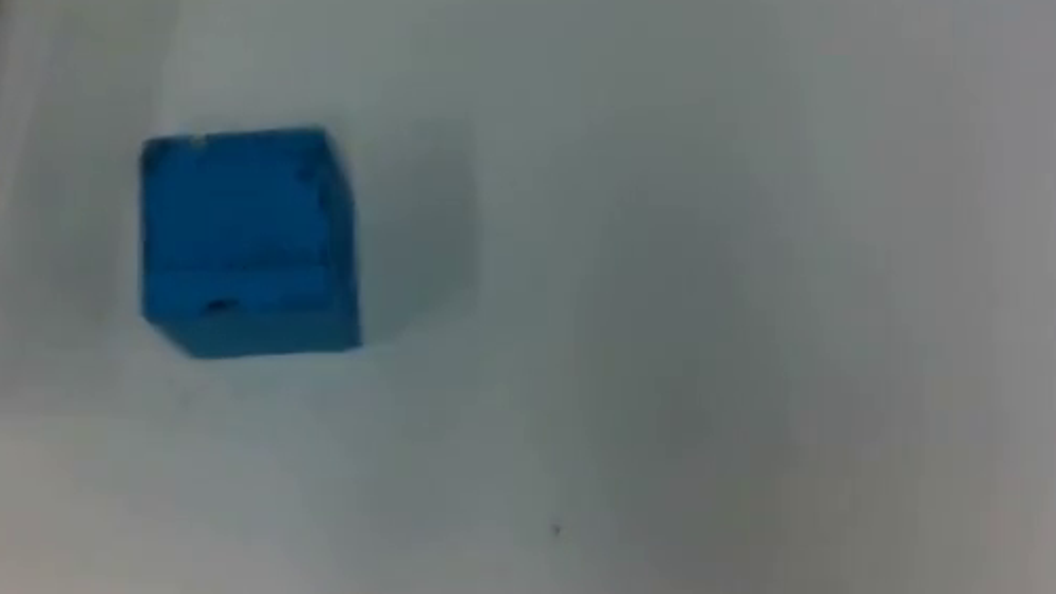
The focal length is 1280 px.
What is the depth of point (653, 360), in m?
0.362
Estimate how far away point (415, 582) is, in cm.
35.1
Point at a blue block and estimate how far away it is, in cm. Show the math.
Location: (246, 212)
Edges: (241, 134), (253, 354)
Apparent span = √((253 − 241)² + (354 − 134)²) = 220 px
Actual span ≈ 6.1 cm
Distance from the camera = focal length × actual span ÷ apparent span = 1280 × 6.1 ÷ 220 = 35.5 cm
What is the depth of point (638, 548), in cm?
34.9
